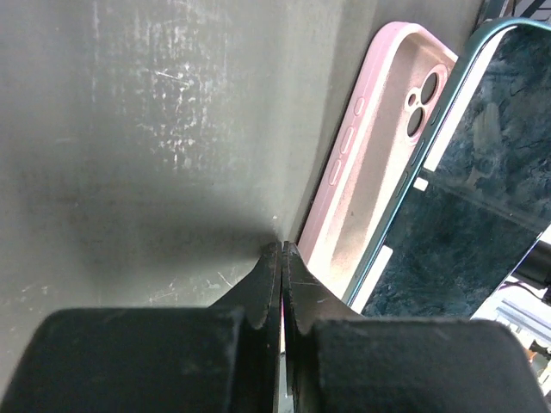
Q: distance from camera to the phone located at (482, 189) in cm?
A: 14.0 cm, roughly.
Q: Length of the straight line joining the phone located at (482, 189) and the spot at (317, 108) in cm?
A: Close to 7.8 cm.
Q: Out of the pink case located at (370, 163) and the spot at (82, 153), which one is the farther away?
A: The pink case located at (370, 163) is further.
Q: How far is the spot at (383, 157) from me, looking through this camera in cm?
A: Roughly 17.1 cm.
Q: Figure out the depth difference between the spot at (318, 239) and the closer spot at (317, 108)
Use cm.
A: About 2.6 cm.
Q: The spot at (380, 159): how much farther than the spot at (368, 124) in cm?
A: 3.0 cm, approximately.
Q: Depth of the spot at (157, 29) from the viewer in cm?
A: The depth is 8.1 cm.
